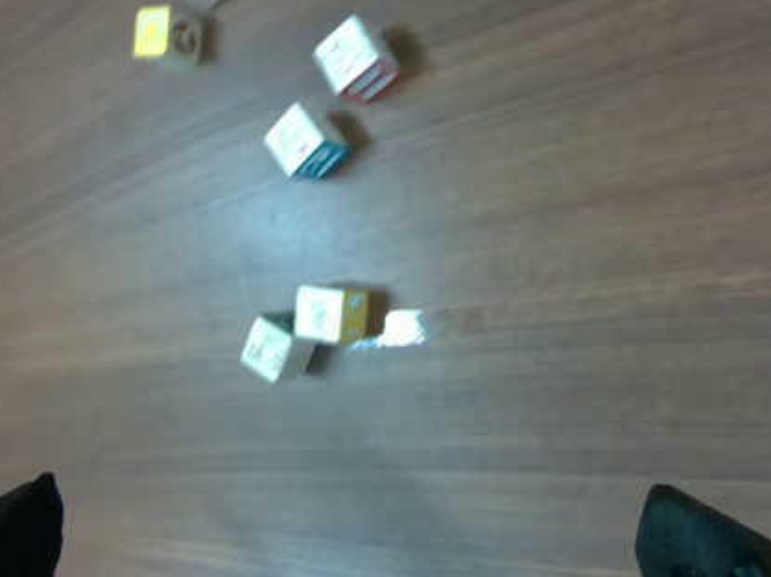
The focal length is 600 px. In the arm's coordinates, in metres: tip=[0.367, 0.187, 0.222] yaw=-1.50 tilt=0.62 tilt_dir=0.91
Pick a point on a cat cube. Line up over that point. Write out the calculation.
Cat cube: at (275, 356)
Where the gripper would land: (571, 352)
Gap right in the image ≈ -0.160 m
Gap up in the image ≈ -0.010 m
Image right, in the arm's axes = (cos(yaw), sin(yaw)) = (cos(-1.50), sin(-1.50)) = (0.071, -0.997)
Image up, in the arm's axes = (-sin(yaw), cos(yaw)) = (0.997, 0.071)
Move = gap right * image right + gap up * image up = -0.160 * (0.071, -0.997) + (-0.010) * (0.997, 0.071) = (-0.021, 0.159) m
Goal = tip + move = (0.367, 0.187) + (-0.021, 0.159) = (0.346, 0.346) m
Distance to move = sqrt((-0.021)^2 + 0.159^2) = 0.160 m
Lined up to begin with (within 0.02 m)? 0.160 >= 0.02, so no
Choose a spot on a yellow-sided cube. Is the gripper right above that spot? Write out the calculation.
Yellow-sided cube: at (168, 30)
Where the gripper would land: (571, 352)
Gap right in the image ≈ -0.243 m
Gap up in the image ≈ 0.195 m
Image right, in the arm's axes = (cos(yaw), sin(yaw)) = (cos(-1.50), sin(-1.50)) = (0.071, -0.997)
Image up, in the arm's axes = (-sin(yaw), cos(yaw)) = (0.997, 0.071)
Move = gap right * image right + gap up * image up = -0.243 * (0.071, -0.997) + 0.195 * (0.997, 0.071) = (0.177, 0.256) m
Goal = tip + move = (0.367, 0.187) + (0.177, 0.256) = (0.544, 0.443) m
Distance to move = sqrt(0.177^2 + 0.256^2) = 0.311 m
Lined up (within 0.02 m)? 0.311 >= 0.02, so no
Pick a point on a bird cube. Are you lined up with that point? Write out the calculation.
Bird cube: at (353, 56)
Where the gripper would land: (571, 352)
Gap right in the image ≈ -0.107 m
Gap up in the image ≈ 0.154 m
Image right, in the arm's axes = (cos(yaw), sin(yaw)) = (cos(-1.50), sin(-1.50)) = (0.071, -0.997)
Image up, in the arm's axes = (-sin(yaw), cos(yaw)) = (0.997, 0.071)
Move = gap right * image right + gap up * image up = -0.107 * (0.071, -0.997) + 0.154 * (0.997, 0.071) = (0.146, 0.118) m
Goal = tip + move = (0.367, 0.187) + (0.146, 0.118) = (0.513, 0.305) m
Distance to move = sqrt(0.146^2 + 0.118^2) = 0.188 m
Lined up (within 0.02 m)? 0.188 >= 0.02, so no
